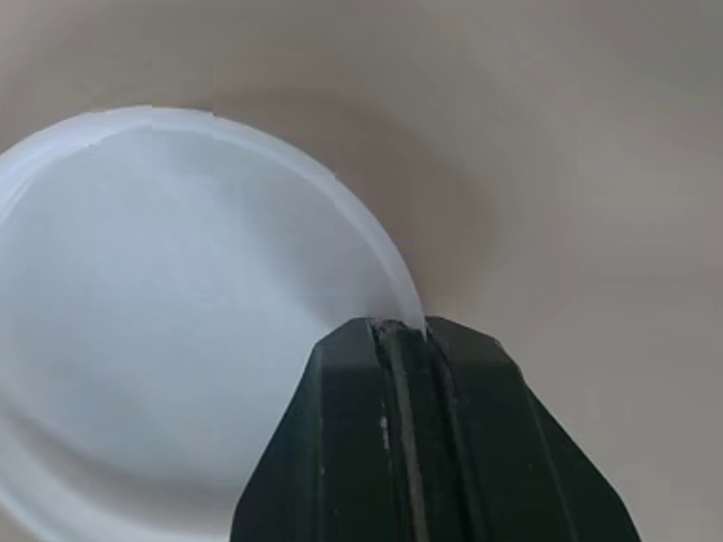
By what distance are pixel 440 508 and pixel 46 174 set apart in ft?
0.23

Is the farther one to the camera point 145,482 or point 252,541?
point 145,482

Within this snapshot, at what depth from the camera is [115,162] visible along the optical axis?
3.89 inches

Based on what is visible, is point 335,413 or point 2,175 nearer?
point 335,413

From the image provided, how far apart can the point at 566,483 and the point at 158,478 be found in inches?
2.70

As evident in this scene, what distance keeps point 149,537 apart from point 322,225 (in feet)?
0.18

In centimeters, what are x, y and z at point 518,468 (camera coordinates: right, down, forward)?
(1.3, 1.7, 6.4)

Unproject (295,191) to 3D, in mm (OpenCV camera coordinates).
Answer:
(-9, -11, 101)

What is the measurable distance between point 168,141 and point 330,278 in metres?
0.03

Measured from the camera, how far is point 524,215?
106 mm

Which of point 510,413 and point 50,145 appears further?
point 50,145

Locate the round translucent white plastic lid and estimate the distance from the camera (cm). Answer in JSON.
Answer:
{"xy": [124, 324], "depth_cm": 10.6}

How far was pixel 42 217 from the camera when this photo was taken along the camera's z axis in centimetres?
10.1

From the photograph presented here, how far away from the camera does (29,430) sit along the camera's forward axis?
4.30 inches

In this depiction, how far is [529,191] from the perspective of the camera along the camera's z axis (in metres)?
0.10

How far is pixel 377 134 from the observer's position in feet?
0.34

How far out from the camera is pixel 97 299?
10.4 centimetres

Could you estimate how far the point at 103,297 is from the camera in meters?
0.10
